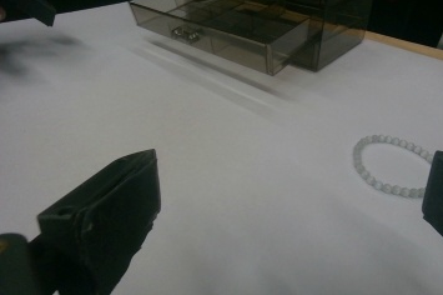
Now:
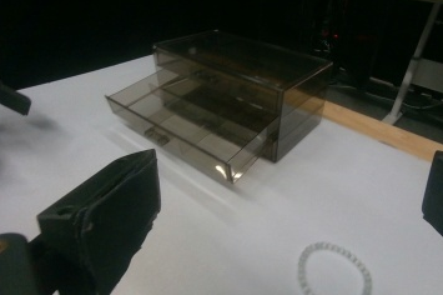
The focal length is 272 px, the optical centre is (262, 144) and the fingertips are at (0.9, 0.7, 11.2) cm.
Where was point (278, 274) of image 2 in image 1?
[330, 163]
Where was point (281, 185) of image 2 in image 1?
[324, 90]
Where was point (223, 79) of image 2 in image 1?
out of view
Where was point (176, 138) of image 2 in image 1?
[207, 33]
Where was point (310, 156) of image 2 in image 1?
[355, 68]
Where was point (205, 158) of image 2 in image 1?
[240, 52]
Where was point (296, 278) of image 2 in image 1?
[352, 165]
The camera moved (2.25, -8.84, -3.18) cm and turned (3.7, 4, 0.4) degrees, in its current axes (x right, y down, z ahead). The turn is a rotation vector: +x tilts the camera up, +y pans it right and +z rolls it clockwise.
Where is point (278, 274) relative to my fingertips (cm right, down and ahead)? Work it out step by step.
In image 1: (330, 163)
Lens distortion: small
Without the rotation = (330, 163) rotated by (-3.7, -4, -0.4) degrees = (311, 180)
Parallax in y = 180 − 274 = -94 px
Pixels from centre = 180 − 144 = 36 px
Depth = (focal length × move down − pixels from centre × move ahead) ÷ parallax = (272 × (-8.84) − 36 × (-3.18)) ÷ (-94) = (-2404.48 − (-114.48)) ÷ (-94) = -2290 ÷ (-94) = 24.4 cm
Right of the camera = (x − centre x) × depth ÷ focal length = (278 − 262) × 24.4 ÷ 272 = 1.4 cm
Down from the camera = (y − centre y) × depth ÷ focal length = (274 − 144) × 24.4 ÷ 272 = 11.7 cm
From the fingertips = (right, down, depth) − fingertips = (1.4, 11.7, 24.4) − (0.9, 0.7, 11.2) = (0.5, 11.0, 13.2) cm
If I closed now, would that point be between the fingertips? no
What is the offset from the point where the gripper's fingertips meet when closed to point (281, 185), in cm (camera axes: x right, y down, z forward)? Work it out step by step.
In image 1: (324, 90)
Lens distortion: small
Without the rotation = (324, 90) rotated by (-3.7, -4, -0.4) degrees = (303, 108)
Parallax in y = 108 − 185 = -77 px
Pixels from centre = 108 − 144 = -36 px
Depth = (focal length × move down − pixels from centre × move ahead) ÷ parallax = (272 × (-8.84) − (-36) × (-3.18)) ÷ (-77) = (-2404.48 − 114.48) ÷ (-77) = -2518.96 ÷ (-77) = 32.7 cm
Right of the camera = (x − centre x) × depth ÷ focal length = (281 − 262) × 32.7 ÷ 272 = 2.3 cm
Down from the camera = (y − centre y) × depth ÷ focal length = (185 − 144) × 32.7 ÷ 272 = 4.9 cm
From the fingertips = (right, down, depth) − fingertips = (2.3, 4.9, 32.7) − (0.9, 0.7, 11.2) = (1.4, 4.2, 21.5) cm
If I closed now, would that point be between the fingertips? no
